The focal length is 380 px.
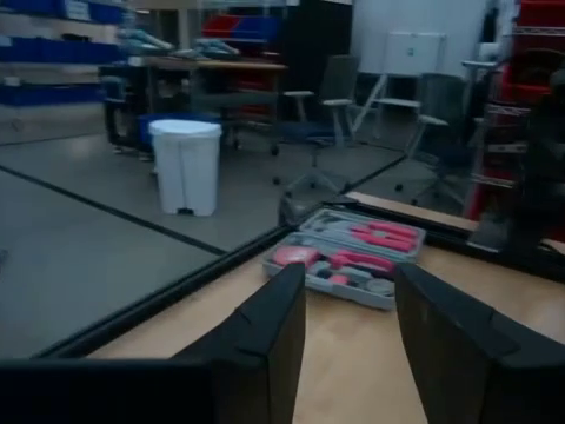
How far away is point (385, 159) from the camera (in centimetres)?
435.6

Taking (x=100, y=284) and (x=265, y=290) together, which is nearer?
(x=265, y=290)

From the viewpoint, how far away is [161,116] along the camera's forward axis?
125.93 inches

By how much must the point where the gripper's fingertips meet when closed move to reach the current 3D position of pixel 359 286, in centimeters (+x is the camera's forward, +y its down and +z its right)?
(40.1, 8.1, 8.5)

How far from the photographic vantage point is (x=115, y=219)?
2661 millimetres

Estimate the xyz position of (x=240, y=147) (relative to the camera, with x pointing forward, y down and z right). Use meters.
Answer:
(4.724, -0.780, -0.497)

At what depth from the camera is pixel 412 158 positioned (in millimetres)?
3191

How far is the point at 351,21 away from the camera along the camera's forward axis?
4823 mm

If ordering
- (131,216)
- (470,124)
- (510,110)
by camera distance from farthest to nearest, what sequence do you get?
(470,124) → (131,216) → (510,110)

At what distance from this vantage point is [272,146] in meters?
4.608

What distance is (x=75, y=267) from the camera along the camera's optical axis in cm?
208.5

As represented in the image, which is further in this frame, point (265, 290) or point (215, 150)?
point (215, 150)

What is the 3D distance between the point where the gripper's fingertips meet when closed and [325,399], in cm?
29.4

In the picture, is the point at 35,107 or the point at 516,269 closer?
the point at 516,269

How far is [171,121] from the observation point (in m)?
2.737

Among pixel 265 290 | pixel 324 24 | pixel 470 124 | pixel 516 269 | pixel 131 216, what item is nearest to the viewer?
pixel 265 290

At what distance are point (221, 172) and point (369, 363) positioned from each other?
3.477m

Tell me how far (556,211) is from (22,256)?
245.3 cm

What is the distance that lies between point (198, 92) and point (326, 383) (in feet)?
11.192

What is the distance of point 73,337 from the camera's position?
41.1cm

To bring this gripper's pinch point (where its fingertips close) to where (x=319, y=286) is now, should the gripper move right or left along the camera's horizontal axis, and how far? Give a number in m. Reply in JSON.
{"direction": "right", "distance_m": 0.029}

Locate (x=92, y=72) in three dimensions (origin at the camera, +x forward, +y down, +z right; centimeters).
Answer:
(568.0, -198.8, -269.2)

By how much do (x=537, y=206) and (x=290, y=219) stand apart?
1.321 ft

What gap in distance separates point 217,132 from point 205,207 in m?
0.548

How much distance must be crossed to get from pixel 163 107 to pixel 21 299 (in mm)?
2447

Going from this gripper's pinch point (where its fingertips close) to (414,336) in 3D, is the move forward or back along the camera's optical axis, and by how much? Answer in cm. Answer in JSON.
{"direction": "back", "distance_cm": 2.1}

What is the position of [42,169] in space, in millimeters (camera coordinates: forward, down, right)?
(3640, -388, -2157)
